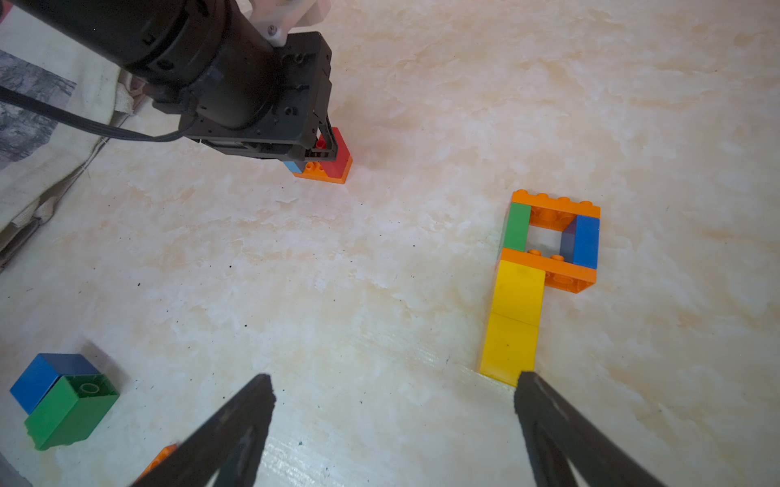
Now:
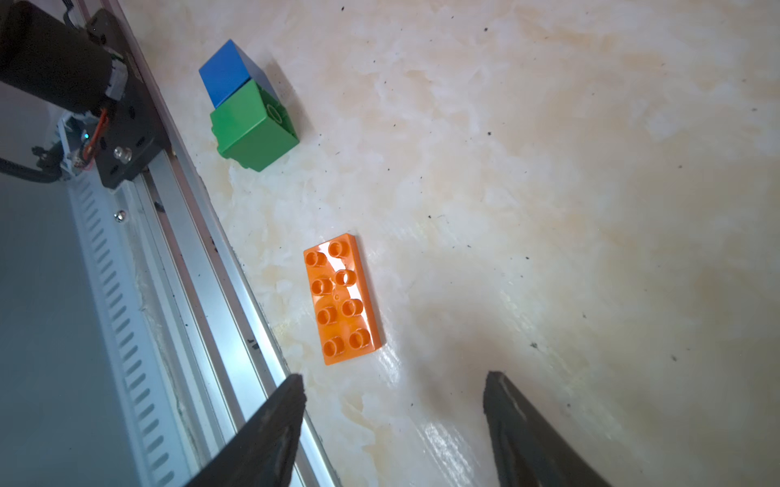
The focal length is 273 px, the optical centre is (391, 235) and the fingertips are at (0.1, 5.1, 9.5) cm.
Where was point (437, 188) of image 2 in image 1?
[225, 376]
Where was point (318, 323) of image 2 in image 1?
out of view
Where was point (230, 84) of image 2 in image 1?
[42, 389]
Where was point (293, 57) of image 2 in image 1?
[105, 332]
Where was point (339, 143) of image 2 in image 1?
[151, 379]
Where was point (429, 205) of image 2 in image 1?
[222, 390]
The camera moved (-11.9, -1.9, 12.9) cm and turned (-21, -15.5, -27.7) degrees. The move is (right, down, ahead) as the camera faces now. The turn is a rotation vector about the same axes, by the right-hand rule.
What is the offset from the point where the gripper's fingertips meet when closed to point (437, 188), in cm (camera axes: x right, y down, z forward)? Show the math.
Same point in image 1: (225, 376)
Lens distortion: small
Corrected for the turn = (225, 376) rotated by (21, 15.5, 27.7) degrees = (303, 200)
Parallax in x = 303 - 437 = -134 px
Pixels from centre = 303 - 391 = -88 px
Depth = (focal length · move right - pixels from centre · move ahead) / parallax = (273 · (-11.9) - (-88) · 12.9) / (-134) = (-3248.7 - (-1135.2)) / (-134) = -2113.5 / (-134) = 15.8 cm
Right of the camera ≈ 2.6 cm
Down from the camera ≈ -2.5 cm
From the fingertips = (right, down, depth) - fingertips = (2.6, -2.5, 15.8) - (0.1, 5.1, 9.5) = (2.5, -7.6, 6.3) cm
Is that point where the fingertips would close? no
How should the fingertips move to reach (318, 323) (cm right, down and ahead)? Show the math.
Same point in image 1: out of view, so can't triangulate
Estimated depth ≈ 15.2 cm
Right of the camera ≈ -4.1 cm
Down from the camera ≈ 4.6 cm
From the fingertips = (right, down, depth) - fingertips = (-4.1, 4.6, 15.2) - (0.1, 5.1, 9.5) = (-4.2, -0.5, 5.7) cm
Is that point where the fingertips would close? no
